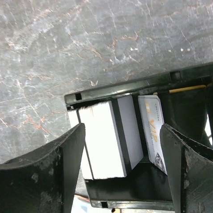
gripper lateral delta to the credit cards at pixel (x=100, y=142) (mm; count left as positive):
24
the credit cards at pixel (x=100, y=142) approach-axis distance ahead of gripper (mm):
9
